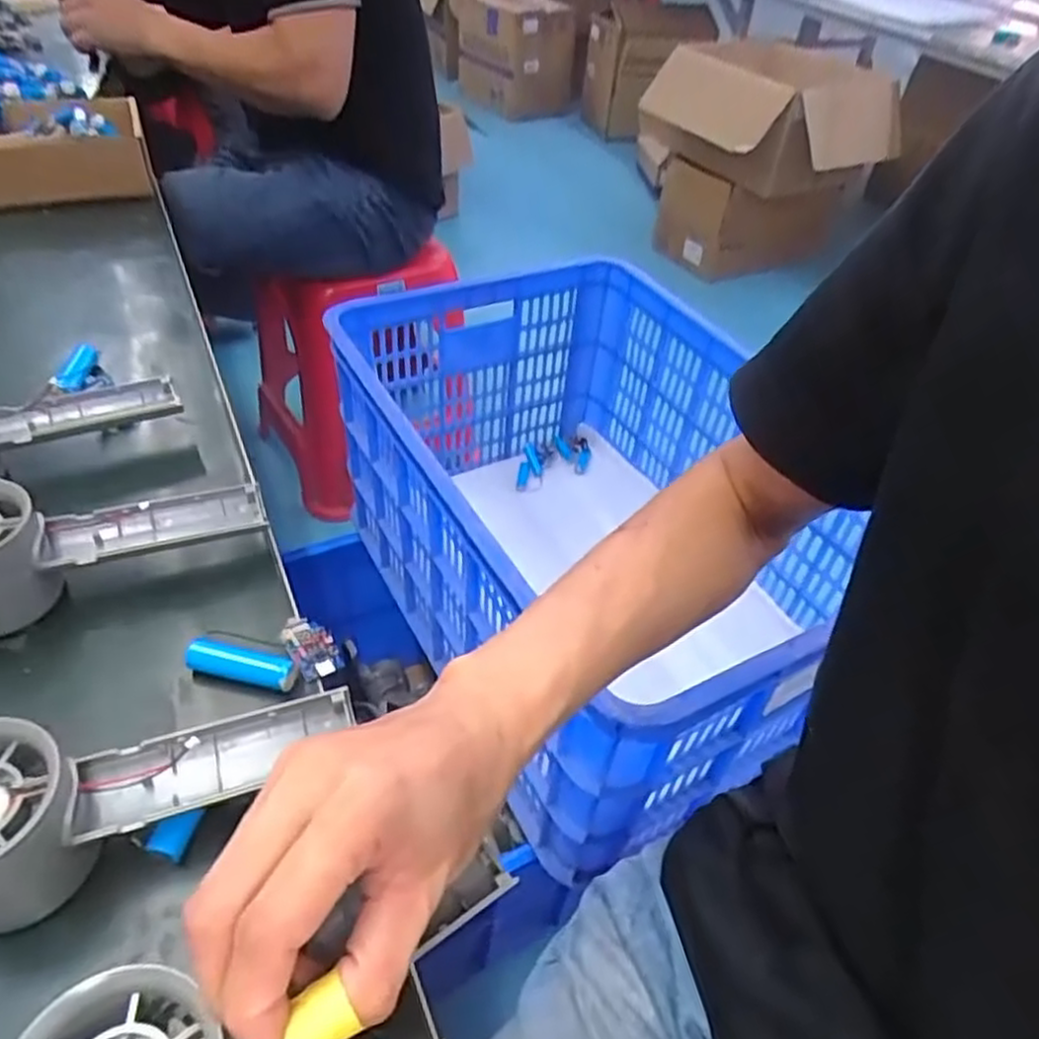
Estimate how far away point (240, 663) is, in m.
0.338
